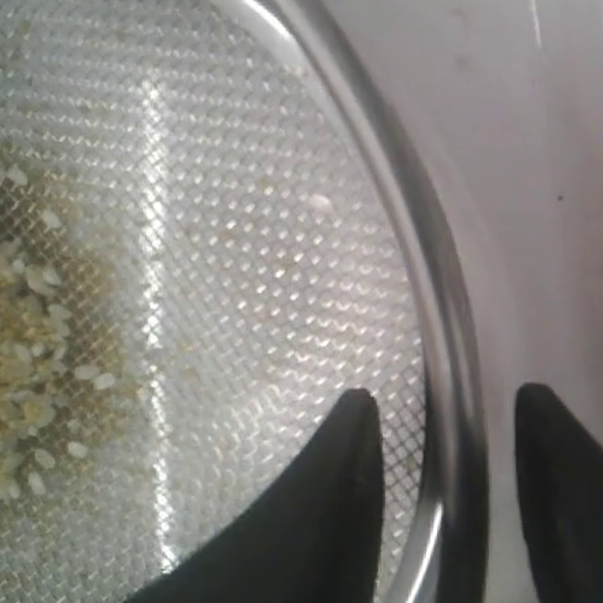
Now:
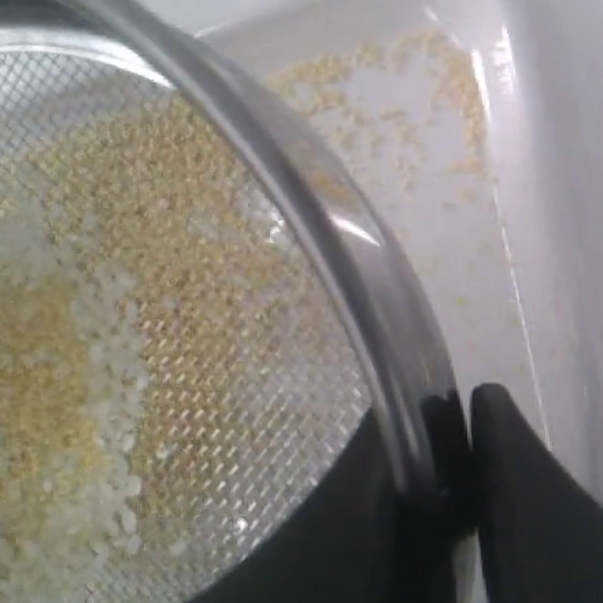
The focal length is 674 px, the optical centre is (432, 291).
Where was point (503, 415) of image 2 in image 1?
on the gripper
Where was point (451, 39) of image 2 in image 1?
out of view
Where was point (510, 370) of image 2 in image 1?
[535, 269]
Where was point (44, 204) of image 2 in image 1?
out of view
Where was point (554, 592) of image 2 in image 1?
on the gripper
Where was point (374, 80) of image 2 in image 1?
out of view
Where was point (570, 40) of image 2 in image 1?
out of view
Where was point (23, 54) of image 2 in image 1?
out of view
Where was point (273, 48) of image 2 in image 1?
out of view
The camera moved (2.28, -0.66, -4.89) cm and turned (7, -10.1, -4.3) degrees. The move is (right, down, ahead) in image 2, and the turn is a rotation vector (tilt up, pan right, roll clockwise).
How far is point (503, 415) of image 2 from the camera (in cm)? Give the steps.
Same point in image 1: it moves with the camera, so can't triangulate
Estimated depth ≈ 11.0 cm
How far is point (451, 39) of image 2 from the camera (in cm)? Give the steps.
Same point in image 1: out of view, so can't triangulate
Estimated depth ≈ 18.4 cm
